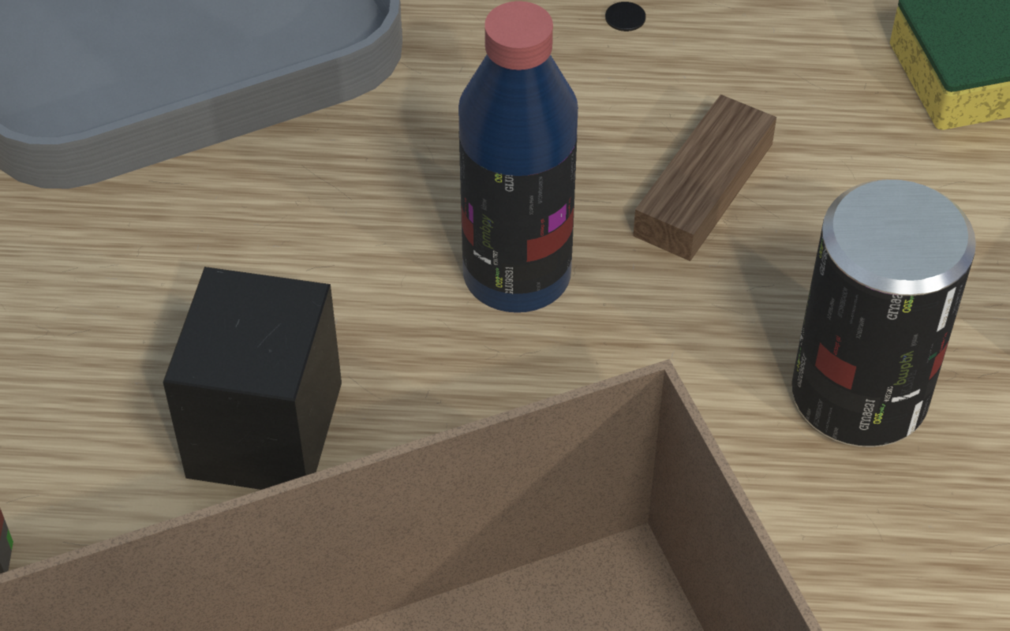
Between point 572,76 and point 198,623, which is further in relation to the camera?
point 572,76

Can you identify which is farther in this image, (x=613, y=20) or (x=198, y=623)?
(x=613, y=20)

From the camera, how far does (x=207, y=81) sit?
104.7 cm

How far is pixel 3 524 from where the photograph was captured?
0.85 metres

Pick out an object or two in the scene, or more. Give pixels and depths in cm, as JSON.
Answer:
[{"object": "bottle", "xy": [518, 165], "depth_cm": 86.5}, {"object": "coin", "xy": [625, 16], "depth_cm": 108.1}]

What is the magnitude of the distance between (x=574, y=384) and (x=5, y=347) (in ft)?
0.92

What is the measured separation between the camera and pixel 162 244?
3.207 feet

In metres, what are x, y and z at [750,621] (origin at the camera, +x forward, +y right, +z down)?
(0.767, 0.099, 0.123)

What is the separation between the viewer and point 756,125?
3.285ft

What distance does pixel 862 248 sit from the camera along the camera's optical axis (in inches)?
32.09

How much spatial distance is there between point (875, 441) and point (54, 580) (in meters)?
0.39

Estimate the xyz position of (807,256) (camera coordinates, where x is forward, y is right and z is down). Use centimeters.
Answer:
(97.2, 15.5, -3.0)

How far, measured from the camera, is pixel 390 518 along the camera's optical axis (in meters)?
0.78

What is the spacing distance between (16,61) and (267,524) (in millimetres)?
418

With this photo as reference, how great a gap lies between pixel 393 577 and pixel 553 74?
9.21 inches

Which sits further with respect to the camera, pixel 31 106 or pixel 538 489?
pixel 31 106

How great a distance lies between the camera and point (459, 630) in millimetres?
834

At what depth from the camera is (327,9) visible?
3.555ft
